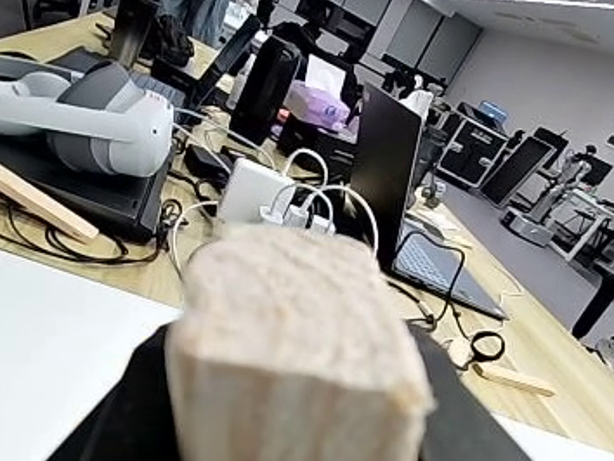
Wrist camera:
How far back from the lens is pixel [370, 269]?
Somewhere near 7.5 centimetres.

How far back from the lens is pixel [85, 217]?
Somewhere near 55.3 centimetres.

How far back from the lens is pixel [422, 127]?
Somewhere near 84.6 centimetres.

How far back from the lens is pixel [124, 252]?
Somewhere near 54.5 centimetres.

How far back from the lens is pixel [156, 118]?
Somewhere near 60.7 centimetres.

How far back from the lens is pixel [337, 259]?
Somewhere near 7.6 centimetres.

